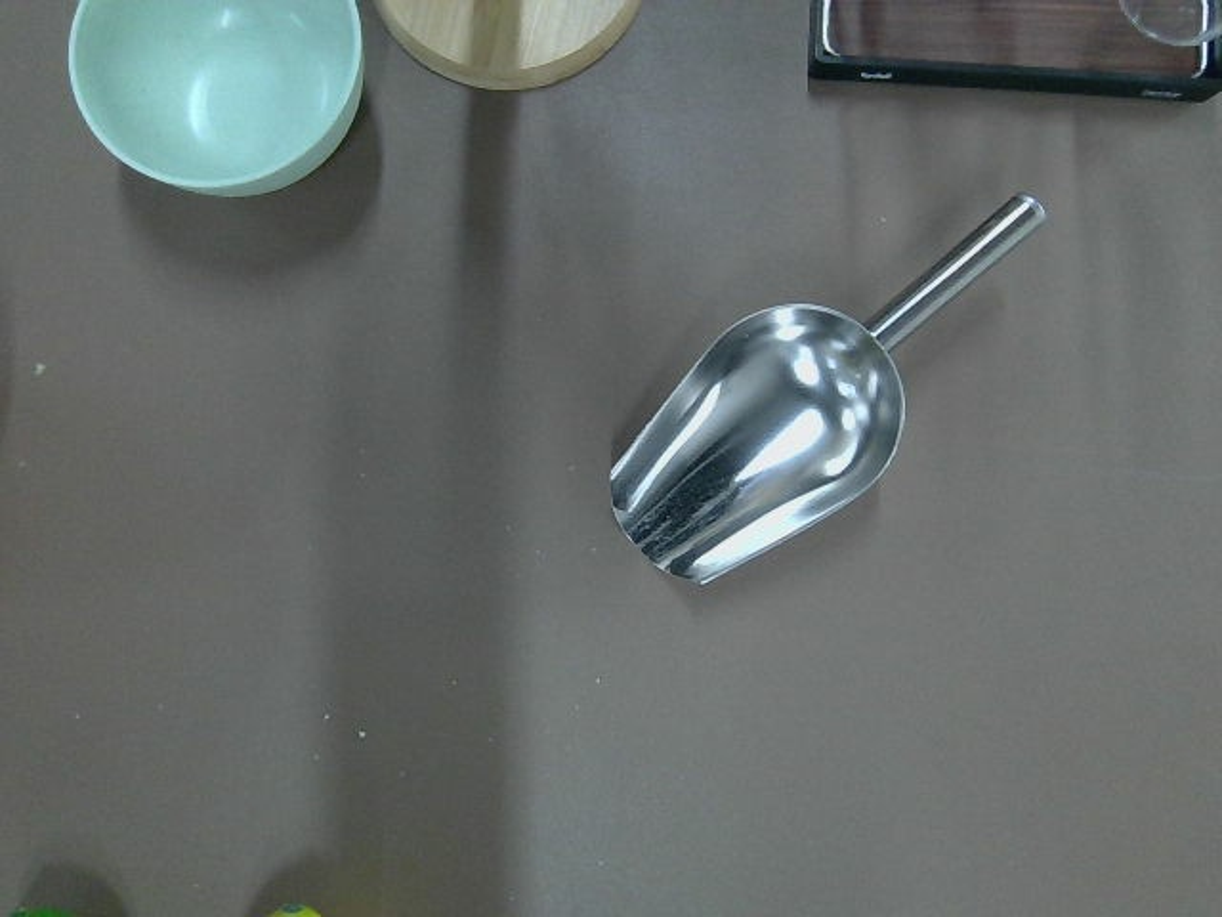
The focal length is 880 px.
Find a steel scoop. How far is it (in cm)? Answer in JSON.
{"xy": [783, 425], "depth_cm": 41.5}
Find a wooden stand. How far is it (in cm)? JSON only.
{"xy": [482, 42], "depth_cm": 45.3}
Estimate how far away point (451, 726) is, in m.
0.431
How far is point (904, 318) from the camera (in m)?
0.406
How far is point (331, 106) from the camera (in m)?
0.439
